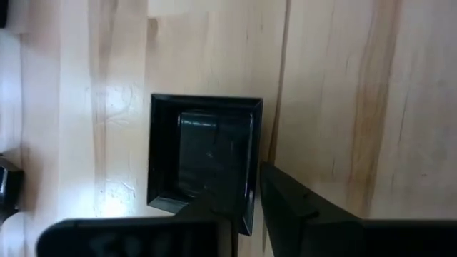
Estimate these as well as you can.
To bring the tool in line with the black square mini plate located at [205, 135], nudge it left.
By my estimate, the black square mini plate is 5 in from the camera.
